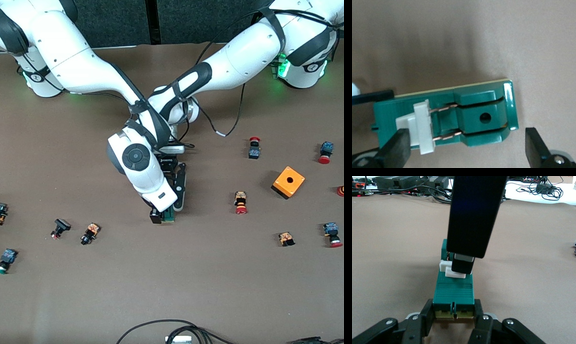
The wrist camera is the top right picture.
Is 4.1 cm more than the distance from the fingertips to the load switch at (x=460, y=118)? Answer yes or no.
yes
